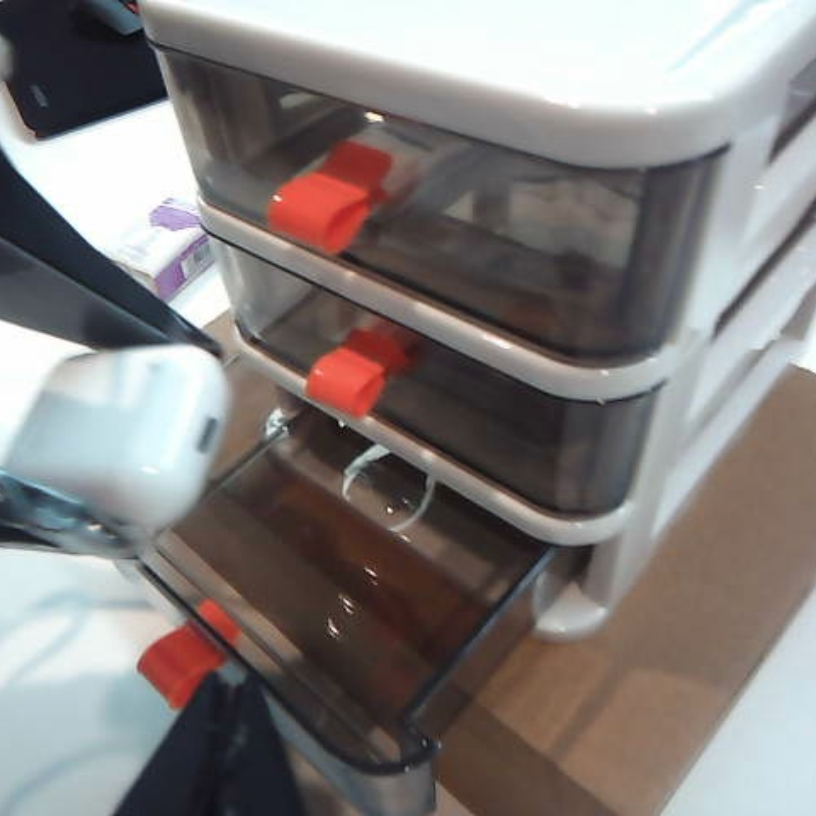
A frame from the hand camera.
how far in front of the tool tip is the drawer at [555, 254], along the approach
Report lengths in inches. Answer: 2.7 inches
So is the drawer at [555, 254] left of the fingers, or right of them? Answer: Right
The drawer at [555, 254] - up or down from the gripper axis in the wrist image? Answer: Up
